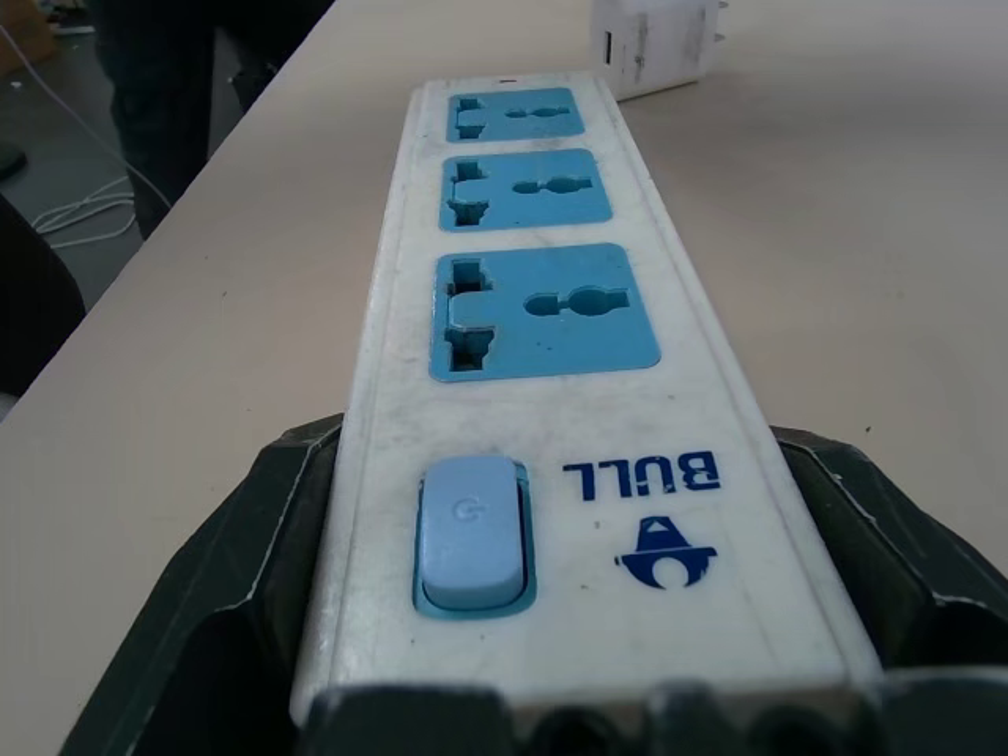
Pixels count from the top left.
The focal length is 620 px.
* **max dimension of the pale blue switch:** 1.6 centimetres.
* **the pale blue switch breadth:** 1.0 centimetres.
